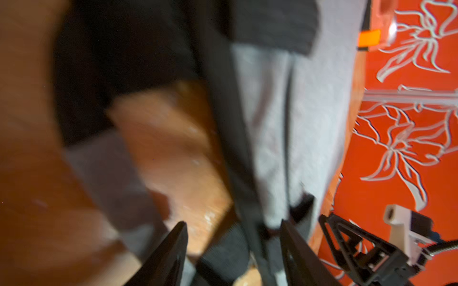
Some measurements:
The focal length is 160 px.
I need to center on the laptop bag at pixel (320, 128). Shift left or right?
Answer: right
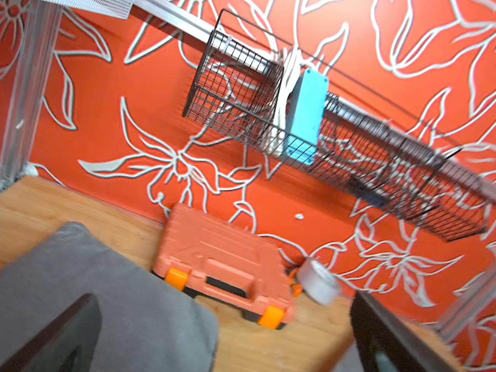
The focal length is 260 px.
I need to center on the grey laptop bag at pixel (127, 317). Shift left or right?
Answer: left
